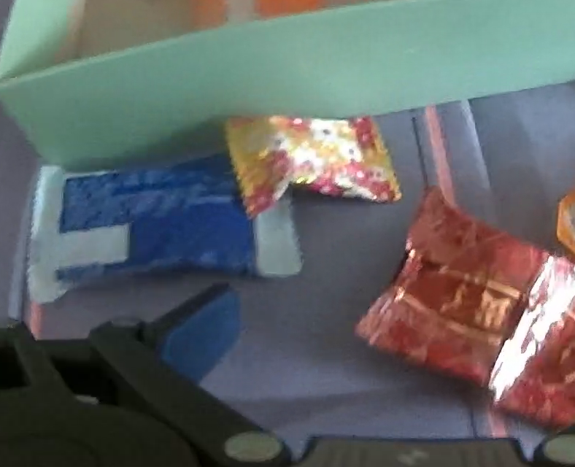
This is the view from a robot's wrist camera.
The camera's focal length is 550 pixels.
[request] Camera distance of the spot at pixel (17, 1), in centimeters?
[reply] 17.6 centimeters
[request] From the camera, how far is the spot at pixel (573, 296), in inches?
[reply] 5.8 inches
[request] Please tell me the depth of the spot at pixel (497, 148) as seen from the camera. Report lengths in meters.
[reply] 0.191 meters
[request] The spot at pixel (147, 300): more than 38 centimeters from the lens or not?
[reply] no
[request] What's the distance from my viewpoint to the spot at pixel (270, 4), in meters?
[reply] 0.201 meters
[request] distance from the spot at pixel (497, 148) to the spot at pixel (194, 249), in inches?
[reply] 4.6 inches
